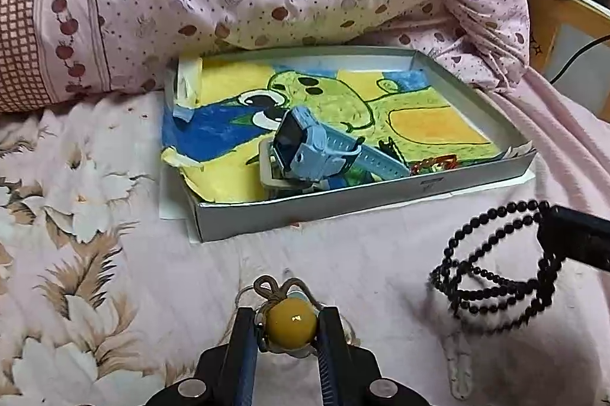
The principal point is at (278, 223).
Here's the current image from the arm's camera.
With the camera at the origin and axes x right, y down, z forward, what are the coordinates of the yellow bead in centimeters?
Answer:
[0.3, 2.9, 11.2]
Please state where the blue watch is relative to the camera as three numbers (x, y, z) in centimeters, using axes x right, y down, z forward.
Answer:
[1.8, -4.6, 22.3]
